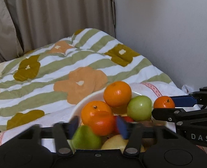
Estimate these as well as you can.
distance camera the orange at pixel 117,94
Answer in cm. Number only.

21.9

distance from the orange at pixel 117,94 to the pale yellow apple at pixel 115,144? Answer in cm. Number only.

10.0

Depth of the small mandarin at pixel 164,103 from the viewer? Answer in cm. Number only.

15.1

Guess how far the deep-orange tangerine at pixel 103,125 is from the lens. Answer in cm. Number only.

16.2

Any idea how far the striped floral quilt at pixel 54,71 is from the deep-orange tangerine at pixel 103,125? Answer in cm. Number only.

60.0

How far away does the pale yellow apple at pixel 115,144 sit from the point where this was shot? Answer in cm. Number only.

14.4

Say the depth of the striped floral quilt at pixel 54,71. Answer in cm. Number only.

65.9

